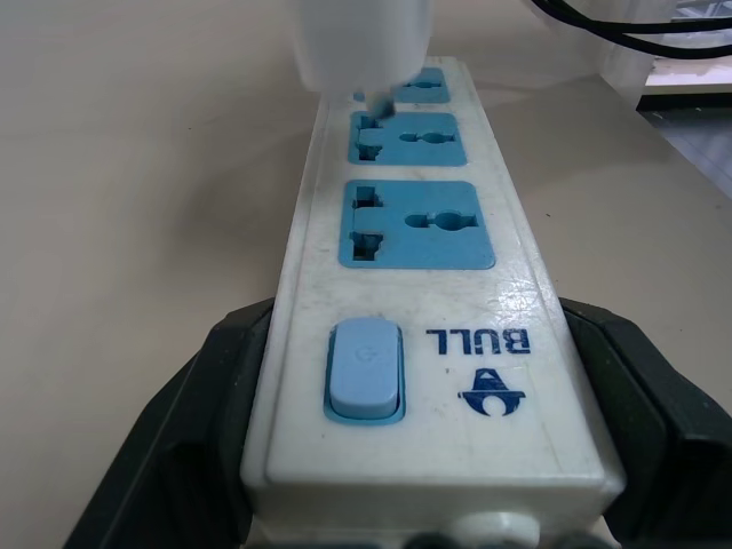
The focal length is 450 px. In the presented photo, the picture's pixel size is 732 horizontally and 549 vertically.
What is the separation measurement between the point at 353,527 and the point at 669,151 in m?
0.200

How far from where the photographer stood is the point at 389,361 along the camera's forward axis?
0.073m

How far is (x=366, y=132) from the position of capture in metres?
0.139

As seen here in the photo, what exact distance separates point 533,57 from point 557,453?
263 millimetres

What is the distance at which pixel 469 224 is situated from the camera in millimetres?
108

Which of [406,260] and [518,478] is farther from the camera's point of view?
[406,260]

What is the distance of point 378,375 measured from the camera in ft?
0.234

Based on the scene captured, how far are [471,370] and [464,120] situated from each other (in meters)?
0.095

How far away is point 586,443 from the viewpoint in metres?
0.066

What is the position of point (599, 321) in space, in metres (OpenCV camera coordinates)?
(0.041, 0.008, 0.078)

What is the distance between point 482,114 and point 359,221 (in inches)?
2.70

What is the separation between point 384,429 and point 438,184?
0.225ft

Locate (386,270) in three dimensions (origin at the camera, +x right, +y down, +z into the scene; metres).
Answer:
(0.004, -0.001, 0.093)

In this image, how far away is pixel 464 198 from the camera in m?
0.110

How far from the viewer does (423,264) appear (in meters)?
0.094

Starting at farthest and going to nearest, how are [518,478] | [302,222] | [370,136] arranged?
1. [370,136]
2. [302,222]
3. [518,478]

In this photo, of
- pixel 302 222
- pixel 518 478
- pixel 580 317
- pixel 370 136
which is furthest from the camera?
pixel 370 136

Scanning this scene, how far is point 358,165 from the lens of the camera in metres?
0.124

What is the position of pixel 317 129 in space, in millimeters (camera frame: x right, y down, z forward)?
(-16, -47, 143)

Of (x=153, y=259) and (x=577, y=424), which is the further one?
(x=153, y=259)

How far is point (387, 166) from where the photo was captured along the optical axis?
12.3cm

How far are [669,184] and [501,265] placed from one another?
12.4cm

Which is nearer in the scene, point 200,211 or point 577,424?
point 577,424
